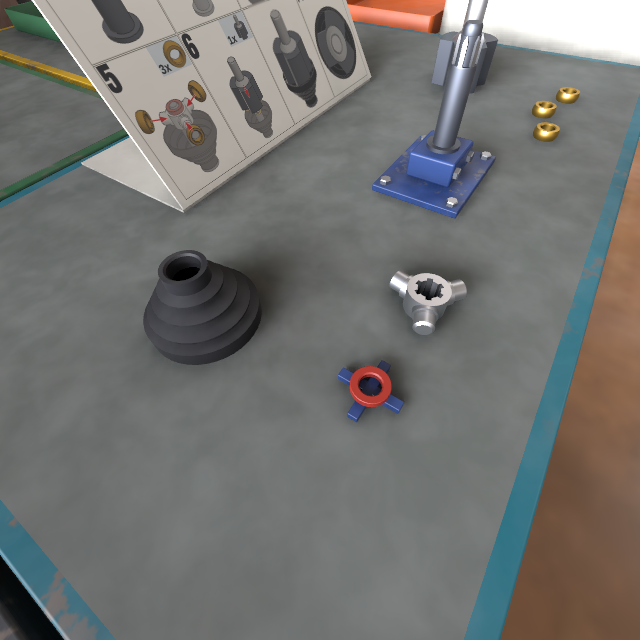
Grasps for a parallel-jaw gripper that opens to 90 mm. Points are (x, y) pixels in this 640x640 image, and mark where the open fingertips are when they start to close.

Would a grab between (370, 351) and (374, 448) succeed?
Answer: Yes

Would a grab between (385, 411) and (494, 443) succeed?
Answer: No

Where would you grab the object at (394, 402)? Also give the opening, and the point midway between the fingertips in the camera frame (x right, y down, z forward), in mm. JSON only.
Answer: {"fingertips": [[321, 379], [420, 403]], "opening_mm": 72, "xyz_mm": [36, 51, 250]}

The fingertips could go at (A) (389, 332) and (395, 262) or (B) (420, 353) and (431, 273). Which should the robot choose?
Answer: B

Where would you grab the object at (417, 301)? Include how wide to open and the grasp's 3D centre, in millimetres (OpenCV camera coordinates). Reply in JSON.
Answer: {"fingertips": [[381, 280], [449, 328]], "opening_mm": 72, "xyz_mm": [79, -14, 293]}

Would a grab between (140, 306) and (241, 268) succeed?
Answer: Yes

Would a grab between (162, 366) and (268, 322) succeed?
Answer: No

